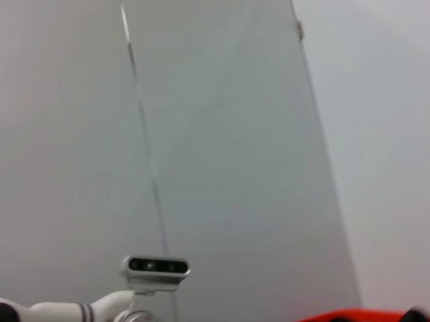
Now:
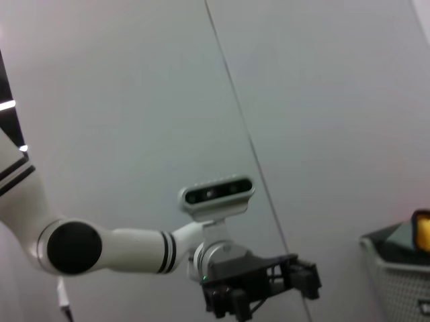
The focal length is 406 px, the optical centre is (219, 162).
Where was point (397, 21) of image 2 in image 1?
[311, 131]
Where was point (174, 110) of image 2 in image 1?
[100, 193]
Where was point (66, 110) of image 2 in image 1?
out of view
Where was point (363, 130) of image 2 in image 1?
[275, 227]
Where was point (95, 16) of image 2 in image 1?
[32, 95]
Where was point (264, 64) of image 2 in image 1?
[192, 158]
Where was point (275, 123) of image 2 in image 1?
[197, 214]
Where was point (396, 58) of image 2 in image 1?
[307, 163]
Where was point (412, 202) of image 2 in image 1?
[311, 298]
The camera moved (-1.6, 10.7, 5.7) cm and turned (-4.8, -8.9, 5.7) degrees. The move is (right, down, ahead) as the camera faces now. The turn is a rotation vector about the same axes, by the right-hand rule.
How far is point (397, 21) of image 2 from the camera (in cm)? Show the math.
Same point in image 1: (311, 131)
Lens distortion: small
Without the rotation = (311, 131) rotated by (4.8, 8.9, -5.7) degrees = (376, 81)
Parallax in y = 81 − 21 = 60 px
Pixels from centre = 81 − 162 = -81 px
Depth = (focal length × move down − pixels from centre × move ahead) / parallax = (406 × 10.7 − (-81) × 5.7) / 60 = (4344.2 − (-461.7)) / 60 = 4805.9 / 60 = 80.1 cm
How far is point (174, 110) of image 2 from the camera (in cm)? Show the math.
Same point in image 1: (100, 193)
Lens distortion: small
Without the rotation = (100, 193) rotated by (4.8, 8.9, -5.7) degrees = (168, 167)
Parallax in y = 167 − 110 = 57 px
Pixels from centre = 167 − 162 = 5 px
Depth = (focal length × move down − pixels from centre × move ahead) / parallax = (406 × 10.7 − 5 × 5.7) / 57 = (4344.2 − 28.5) / 57 = 4315.7 / 57 = 75.7 cm
